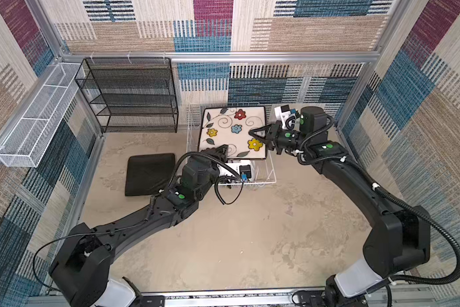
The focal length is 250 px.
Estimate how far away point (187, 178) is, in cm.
59.1
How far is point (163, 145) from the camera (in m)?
1.164
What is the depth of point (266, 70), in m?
1.046
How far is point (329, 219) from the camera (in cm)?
93.1
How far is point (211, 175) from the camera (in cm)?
67.4
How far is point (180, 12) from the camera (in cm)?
84.7
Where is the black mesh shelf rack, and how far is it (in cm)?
(129, 94), 111.7 cm
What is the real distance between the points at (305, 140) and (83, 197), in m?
0.871
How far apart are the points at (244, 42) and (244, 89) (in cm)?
22.1
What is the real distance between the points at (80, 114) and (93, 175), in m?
0.278
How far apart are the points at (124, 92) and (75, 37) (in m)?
0.279
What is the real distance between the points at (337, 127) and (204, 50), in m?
0.763
